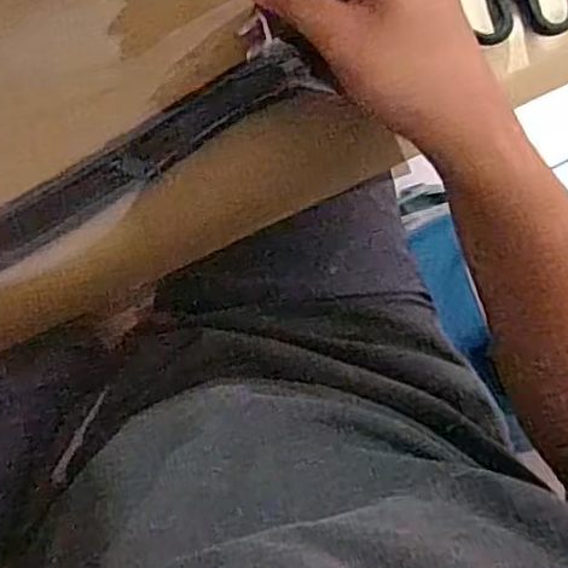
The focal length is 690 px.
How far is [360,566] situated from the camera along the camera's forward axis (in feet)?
0.976

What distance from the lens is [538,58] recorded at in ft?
1.358

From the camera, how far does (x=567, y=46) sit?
417 millimetres

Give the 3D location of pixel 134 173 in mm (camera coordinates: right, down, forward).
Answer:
(-81, -60, 359)

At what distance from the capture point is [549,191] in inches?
13.93

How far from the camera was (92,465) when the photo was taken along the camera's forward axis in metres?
0.457

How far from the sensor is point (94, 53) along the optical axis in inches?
14.64

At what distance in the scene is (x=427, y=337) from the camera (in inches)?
22.86

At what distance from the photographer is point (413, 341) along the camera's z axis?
1.881ft

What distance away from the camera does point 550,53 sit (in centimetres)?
41.5
